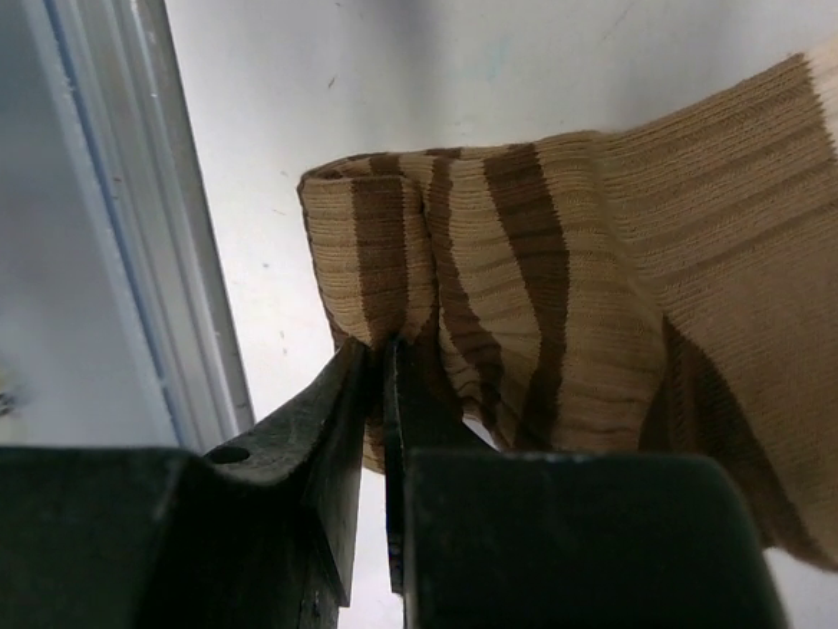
Query: For alignment with the brown sock at [573, 280], is a left correction of the hand required?
Result: no
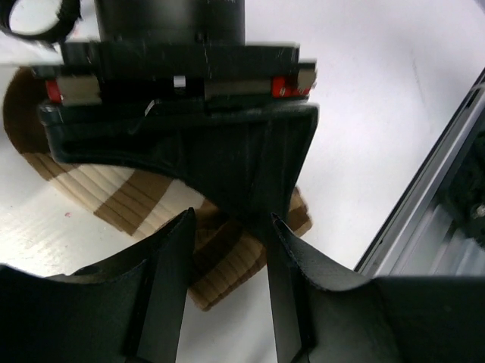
Query: For alignment with the brown-and-tan striped sock at [137, 200], is a left correction of the hand required?
Result: yes
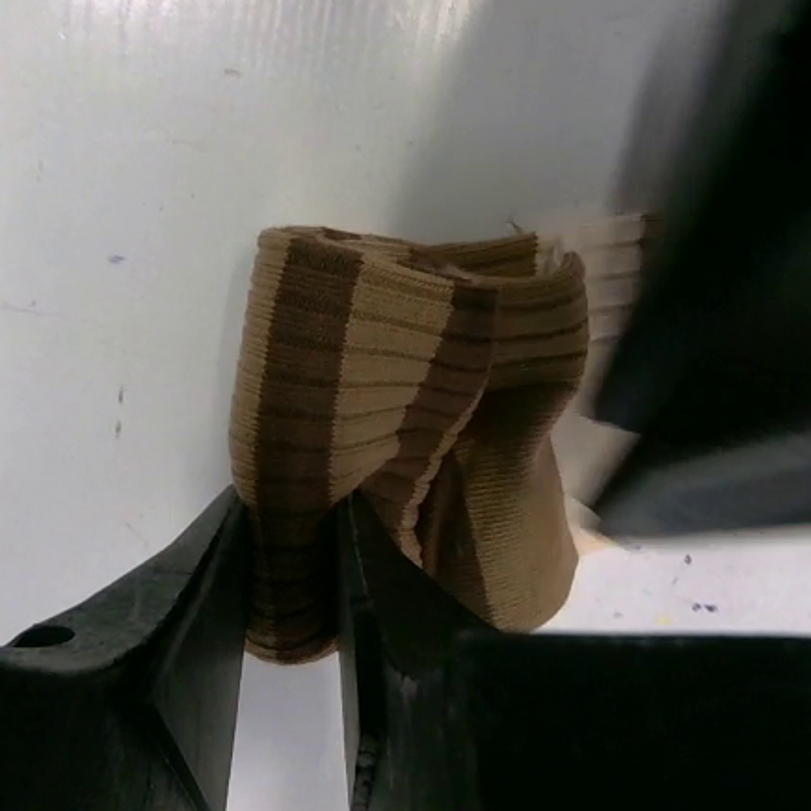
Query: For alignment with the brown sock at [410, 371], is a left correction of the hand required?
Result: no
